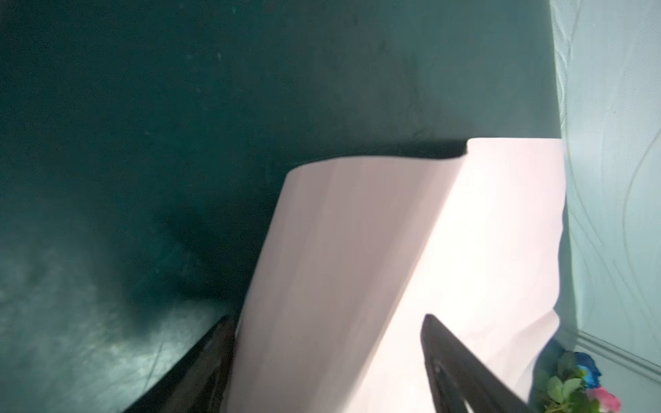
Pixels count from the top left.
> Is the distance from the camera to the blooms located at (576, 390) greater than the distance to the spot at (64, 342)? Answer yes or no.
Yes
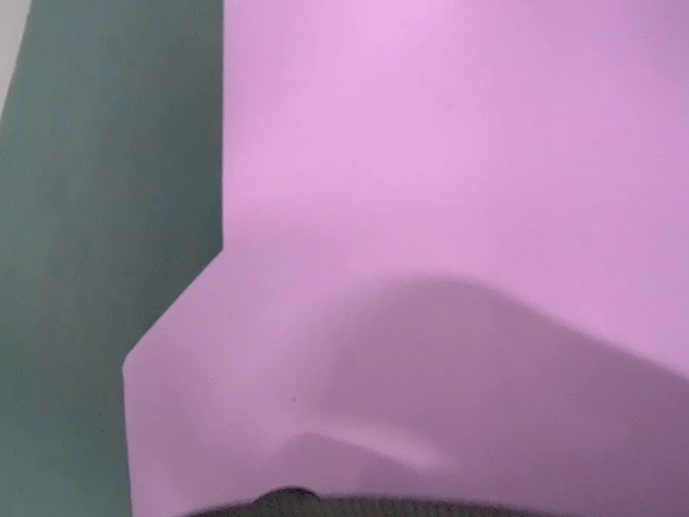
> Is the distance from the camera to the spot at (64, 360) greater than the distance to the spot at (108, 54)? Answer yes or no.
No
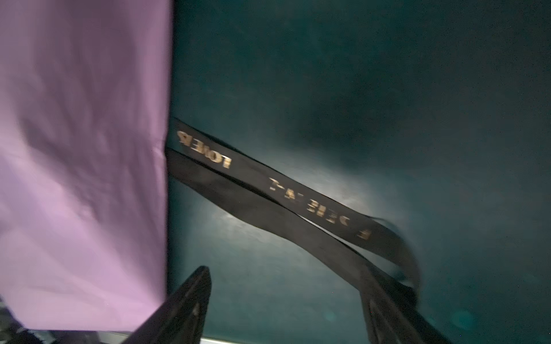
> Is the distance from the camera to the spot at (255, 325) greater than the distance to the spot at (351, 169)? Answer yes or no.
Yes
